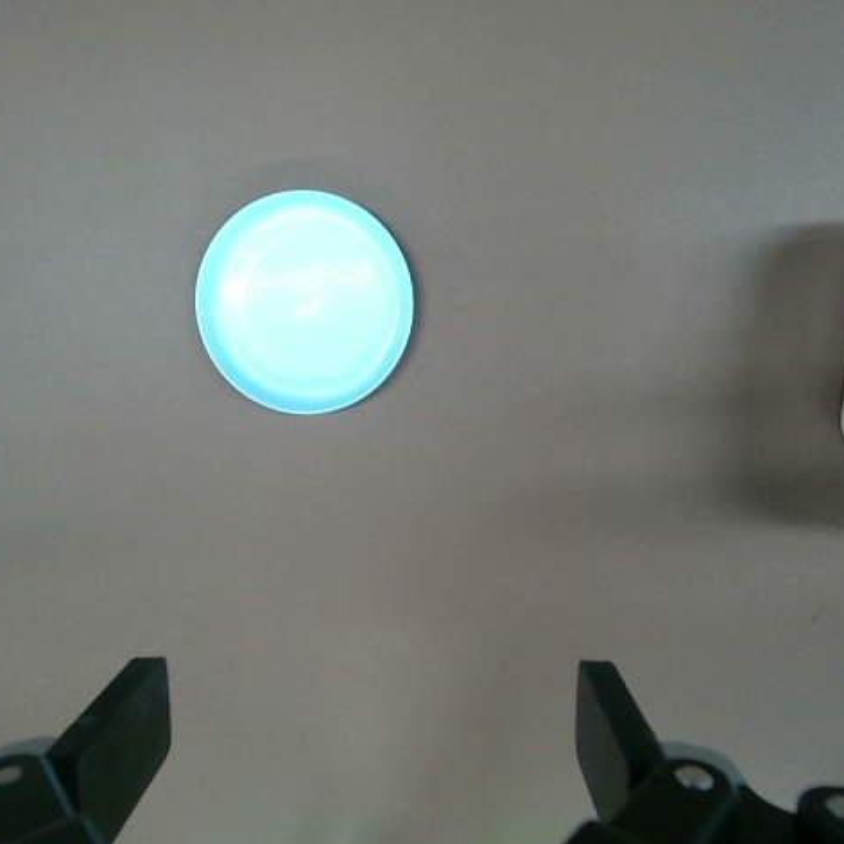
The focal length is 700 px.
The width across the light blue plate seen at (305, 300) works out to 18 cm.
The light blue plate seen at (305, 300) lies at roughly 59 cm from the camera.
